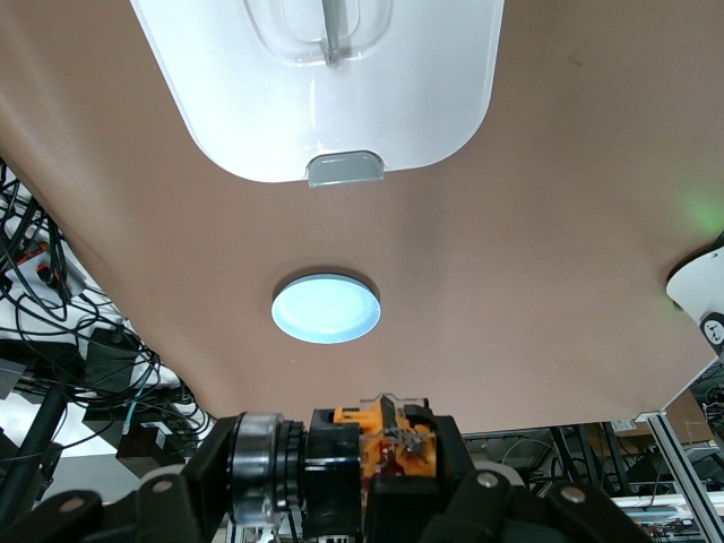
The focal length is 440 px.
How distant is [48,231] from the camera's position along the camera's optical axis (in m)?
0.610

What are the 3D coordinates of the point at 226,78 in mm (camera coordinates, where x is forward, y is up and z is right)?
(311, 139, -98)

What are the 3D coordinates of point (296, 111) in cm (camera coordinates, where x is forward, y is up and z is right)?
(33.1, 12.3, -5.1)

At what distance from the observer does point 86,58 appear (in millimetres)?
439

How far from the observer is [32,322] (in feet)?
2.586

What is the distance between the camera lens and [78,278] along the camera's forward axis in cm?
69.1

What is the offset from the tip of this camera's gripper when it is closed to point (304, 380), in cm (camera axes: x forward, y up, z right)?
(81.2, -18.0, -12.2)

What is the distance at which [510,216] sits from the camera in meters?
0.631

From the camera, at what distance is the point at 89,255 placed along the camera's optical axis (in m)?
0.651

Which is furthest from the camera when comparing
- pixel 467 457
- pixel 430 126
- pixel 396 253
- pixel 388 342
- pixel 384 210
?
pixel 388 342

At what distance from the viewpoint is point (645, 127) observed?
529 millimetres

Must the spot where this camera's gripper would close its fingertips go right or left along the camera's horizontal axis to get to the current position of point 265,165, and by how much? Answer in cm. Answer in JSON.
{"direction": "left", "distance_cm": 7.2}

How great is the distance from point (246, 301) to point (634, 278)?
67.3 cm

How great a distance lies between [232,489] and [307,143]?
277 millimetres

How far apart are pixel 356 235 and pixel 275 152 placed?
0.300m

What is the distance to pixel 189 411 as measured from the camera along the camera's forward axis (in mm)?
1054

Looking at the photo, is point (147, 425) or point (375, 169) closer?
point (375, 169)

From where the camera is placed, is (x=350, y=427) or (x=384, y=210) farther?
(x=384, y=210)

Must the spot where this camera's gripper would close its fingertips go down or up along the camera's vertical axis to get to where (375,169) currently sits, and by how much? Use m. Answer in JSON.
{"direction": "up", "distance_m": 0.147}

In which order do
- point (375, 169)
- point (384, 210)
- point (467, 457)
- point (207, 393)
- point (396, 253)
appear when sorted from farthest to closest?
point (207, 393), point (396, 253), point (384, 210), point (375, 169), point (467, 457)

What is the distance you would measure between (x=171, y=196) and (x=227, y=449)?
51.1cm

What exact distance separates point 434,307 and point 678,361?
641 millimetres

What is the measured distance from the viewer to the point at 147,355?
0.866 metres

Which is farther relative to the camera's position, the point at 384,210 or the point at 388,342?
the point at 388,342

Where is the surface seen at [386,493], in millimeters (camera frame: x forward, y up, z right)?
(129, -65, 6)

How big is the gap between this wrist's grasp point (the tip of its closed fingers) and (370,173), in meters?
0.252

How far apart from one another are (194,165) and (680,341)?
3.295 ft
